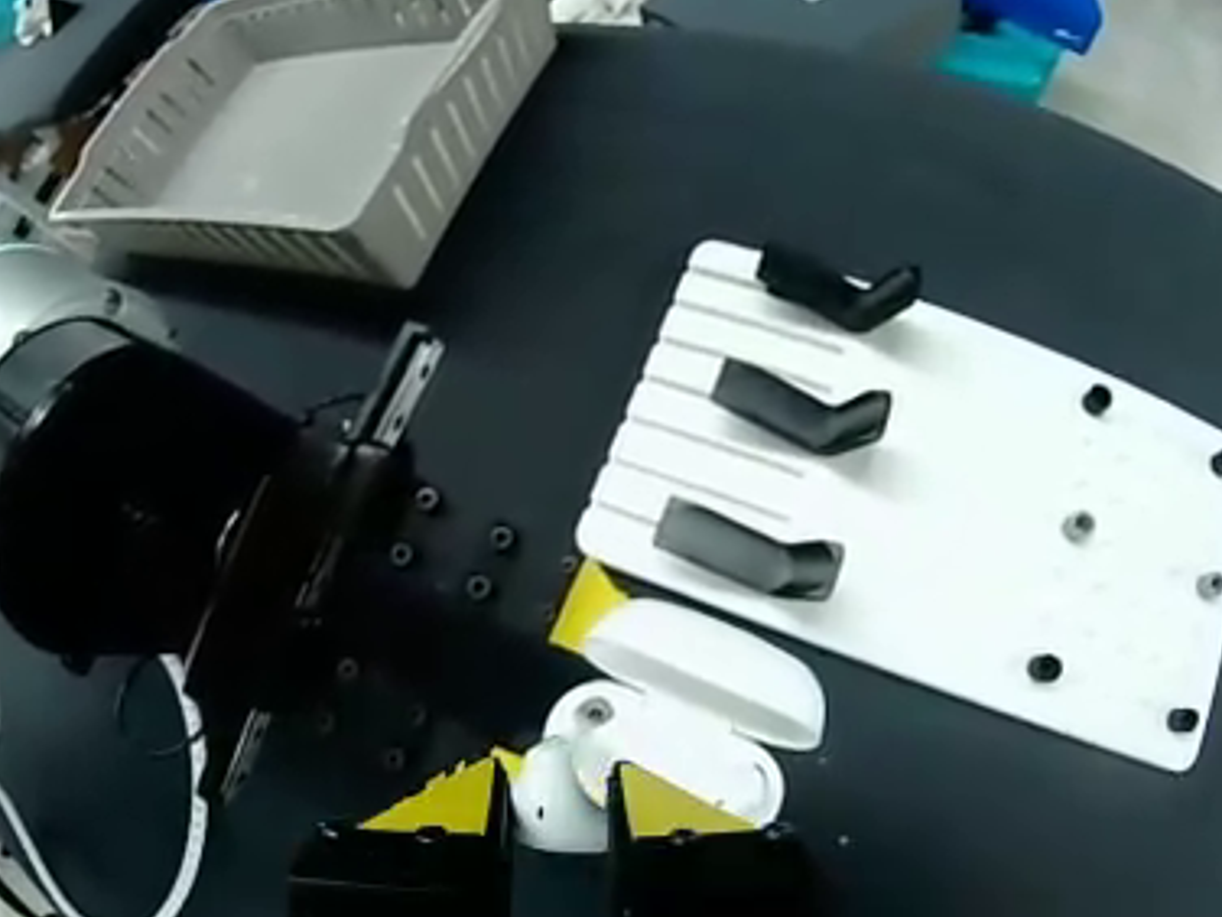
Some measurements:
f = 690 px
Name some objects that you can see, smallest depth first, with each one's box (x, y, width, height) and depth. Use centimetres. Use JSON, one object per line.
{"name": "black plastic handle", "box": [653, 498, 192, 104], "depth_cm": 22.7}
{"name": "black plastic handle", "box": [712, 361, 178, 94], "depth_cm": 25.4}
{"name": "black plastic handle", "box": [757, 244, 166, 91], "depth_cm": 26.3}

